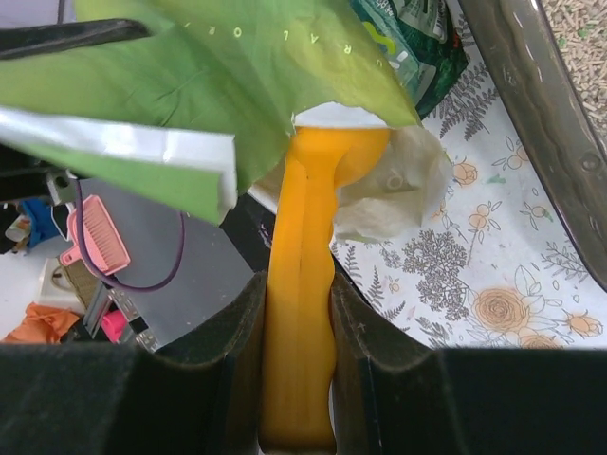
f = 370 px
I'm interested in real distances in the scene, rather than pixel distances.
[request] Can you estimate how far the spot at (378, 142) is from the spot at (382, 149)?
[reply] Roughly 0.2 in in a straight line.
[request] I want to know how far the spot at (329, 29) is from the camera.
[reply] I'd say 5.6 in.
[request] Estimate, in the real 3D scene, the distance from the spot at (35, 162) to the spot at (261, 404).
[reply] approx 5.8 in
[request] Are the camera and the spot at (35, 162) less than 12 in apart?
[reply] Yes.
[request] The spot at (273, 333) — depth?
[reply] I'd say 4.4 in.
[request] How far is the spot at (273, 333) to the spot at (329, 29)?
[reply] Just about 4.5 in.
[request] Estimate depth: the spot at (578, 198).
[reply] Depth: 6.8 in.
